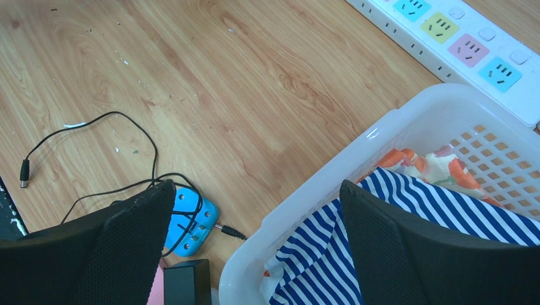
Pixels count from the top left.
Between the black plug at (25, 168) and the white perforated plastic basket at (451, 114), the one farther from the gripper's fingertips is the black plug.
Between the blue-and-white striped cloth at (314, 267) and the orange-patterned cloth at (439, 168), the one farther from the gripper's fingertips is the orange-patterned cloth.
